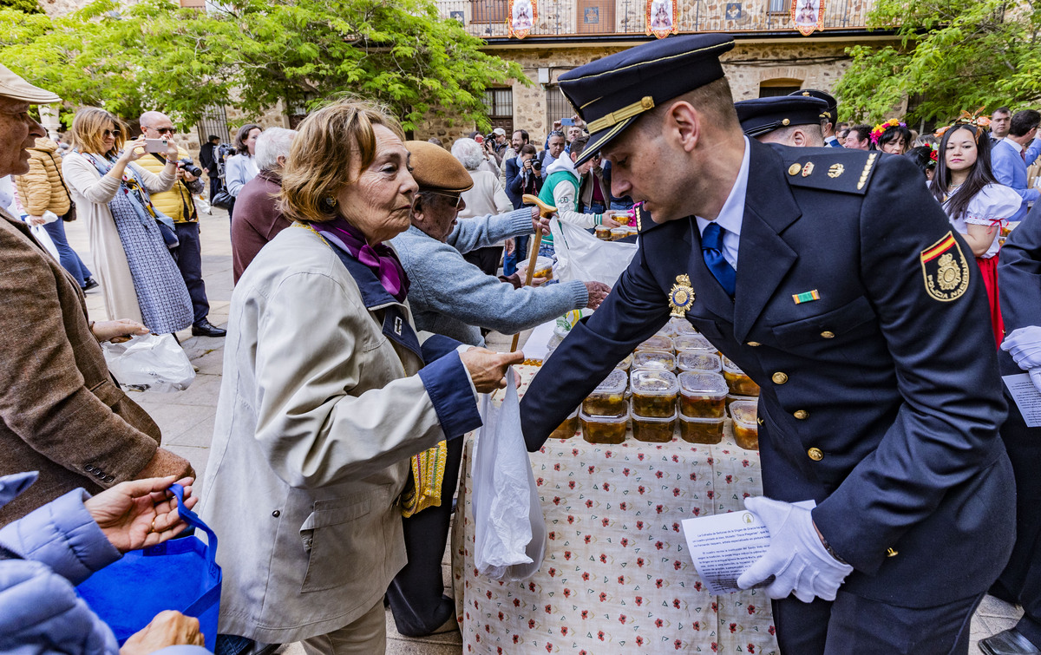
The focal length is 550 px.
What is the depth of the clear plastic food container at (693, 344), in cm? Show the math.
Opposite edges: (674, 347), (715, 347)
True size ≈ 18.8 cm
Size in pixels = 715 - 674 = 41 px
Distance from the camera = focal length × true size / size in pixels = 550 × 18.8 / 41 = 252.2 cm
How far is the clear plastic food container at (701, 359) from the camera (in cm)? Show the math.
Opposite edges: (676, 359), (721, 362)
True size ≈ 19.2 cm
Size in pixels = √((721 - 676)² + (362 - 359)²) = 45 px
Distance from the camera = focal length × true size / size in pixels = 550 × 19.2 / 45 = 234.7 cm
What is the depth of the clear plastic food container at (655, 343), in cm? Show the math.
Opposite edges: (637, 346), (674, 349)
True size ≈ 17.3 cm
Size in pixels = √((674 - 637)² + (349 - 346)²) = 37 px
Distance from the camera = focal length × true size / size in pixels = 550 × 17.3 / 37 = 257.2 cm
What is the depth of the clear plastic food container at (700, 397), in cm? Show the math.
Opposite edges: (679, 392), (728, 392)
True size ≈ 17.9 cm
Size in pixels = 728 - 679 = 49 px
Distance from the camera = focal length × true size / size in pixels = 550 × 17.9 / 49 = 200.9 cm
